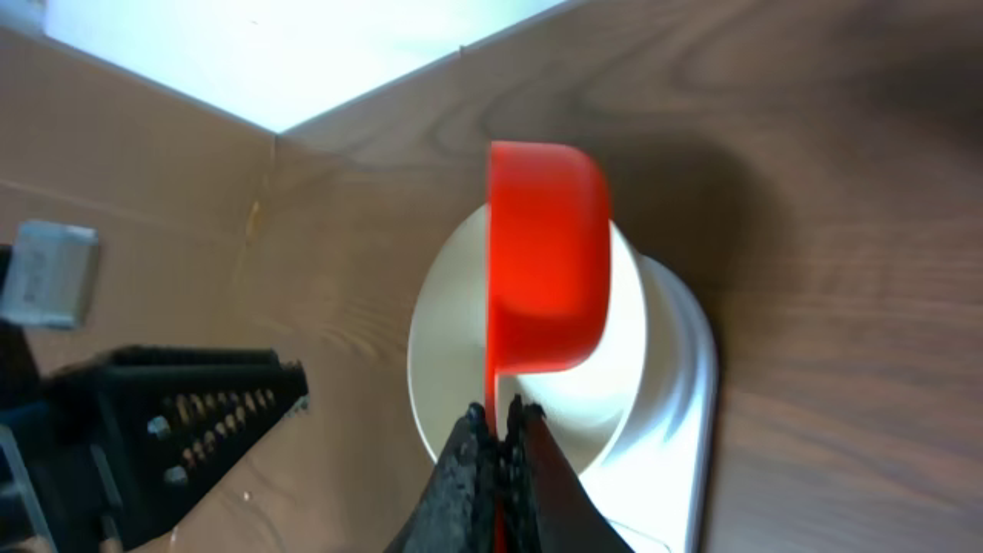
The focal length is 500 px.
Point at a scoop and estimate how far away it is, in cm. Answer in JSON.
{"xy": [547, 186], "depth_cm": 10.0}
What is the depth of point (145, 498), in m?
0.18
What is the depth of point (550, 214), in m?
0.10
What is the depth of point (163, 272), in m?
0.83
